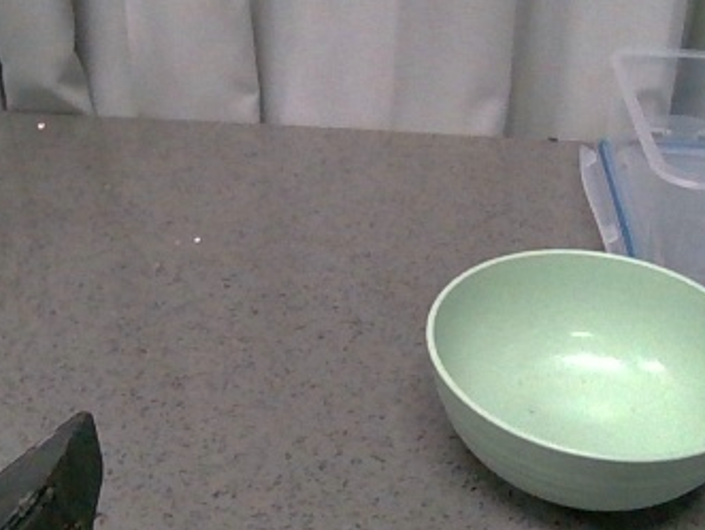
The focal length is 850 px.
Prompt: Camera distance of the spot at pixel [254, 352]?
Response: It's 43 cm away.

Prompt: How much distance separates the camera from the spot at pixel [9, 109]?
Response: Around 72 cm.

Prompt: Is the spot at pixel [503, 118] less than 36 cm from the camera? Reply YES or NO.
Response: NO.

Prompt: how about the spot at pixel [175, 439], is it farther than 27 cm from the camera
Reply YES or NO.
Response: YES.

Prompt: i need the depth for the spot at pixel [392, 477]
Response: The camera is 36 cm from the spot at pixel [392, 477].

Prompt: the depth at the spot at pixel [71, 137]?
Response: 67 cm or so.

